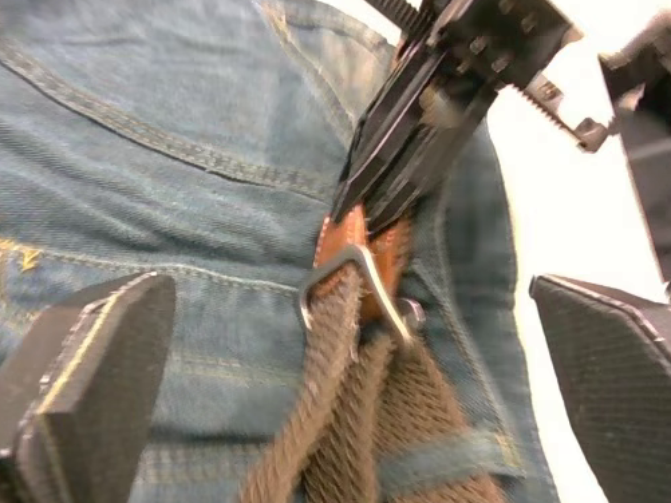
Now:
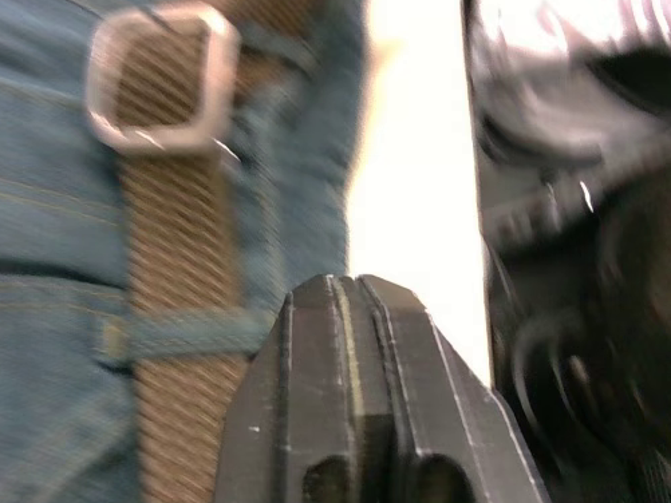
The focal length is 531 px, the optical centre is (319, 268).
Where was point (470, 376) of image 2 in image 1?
on the gripper
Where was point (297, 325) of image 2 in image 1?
on the gripper
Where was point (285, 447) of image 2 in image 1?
on the gripper
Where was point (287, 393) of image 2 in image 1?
on the gripper
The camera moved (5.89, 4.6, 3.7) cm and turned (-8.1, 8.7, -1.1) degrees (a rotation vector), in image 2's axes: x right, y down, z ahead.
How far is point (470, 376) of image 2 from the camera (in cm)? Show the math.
In image 1: it moves with the camera, so can't triangulate
Estimated depth ≈ 6.5 cm
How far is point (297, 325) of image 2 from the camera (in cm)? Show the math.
In image 1: it moves with the camera, so can't triangulate
Estimated depth ≈ 7.1 cm
